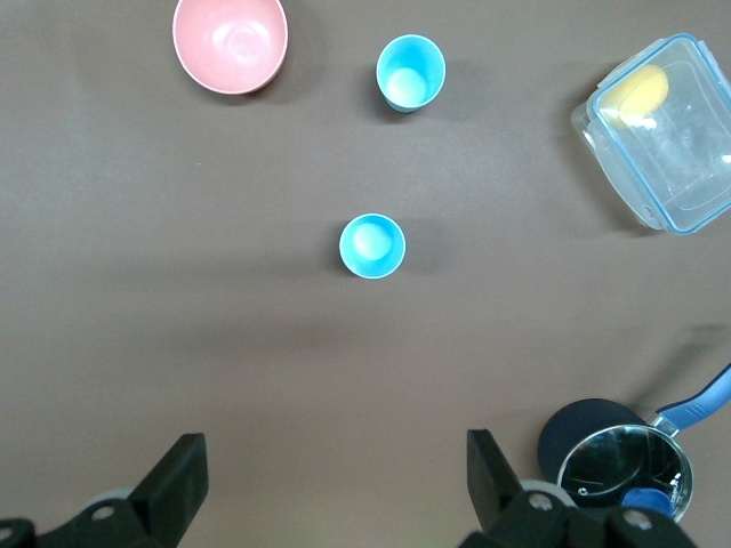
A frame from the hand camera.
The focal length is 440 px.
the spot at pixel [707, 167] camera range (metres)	0.520
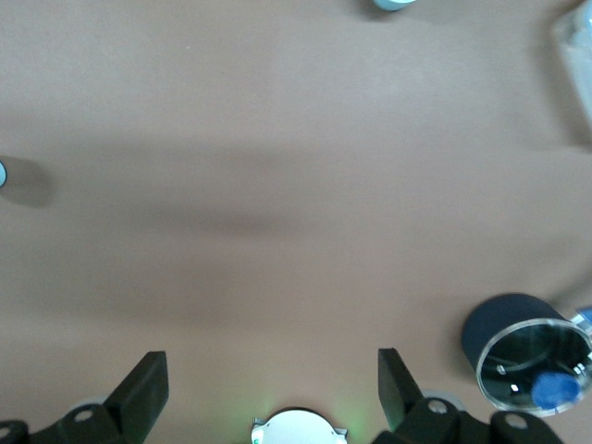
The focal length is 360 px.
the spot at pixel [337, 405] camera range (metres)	0.685
